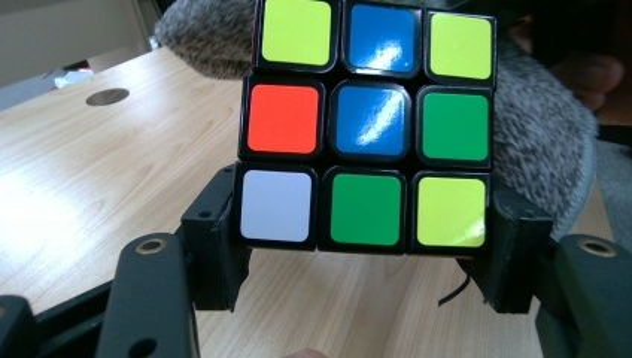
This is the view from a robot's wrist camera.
- the cube real width: 0.020 m
- depth reading for the cube: 0.080 m
